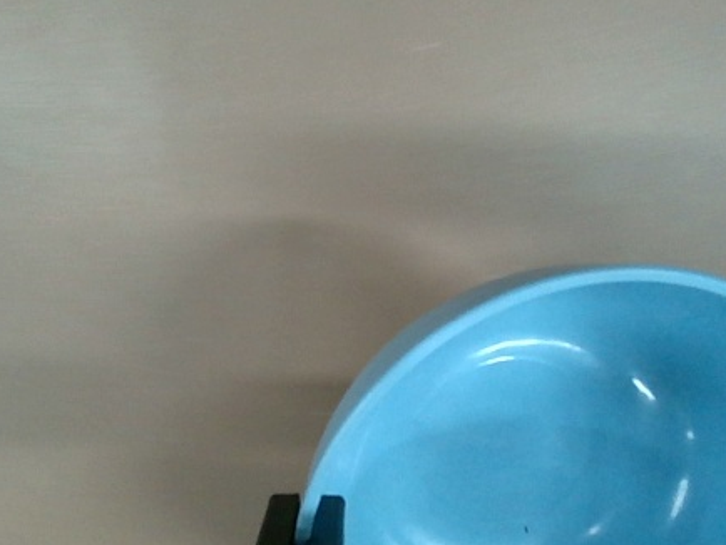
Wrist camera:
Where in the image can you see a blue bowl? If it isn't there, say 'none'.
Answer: (608,475)
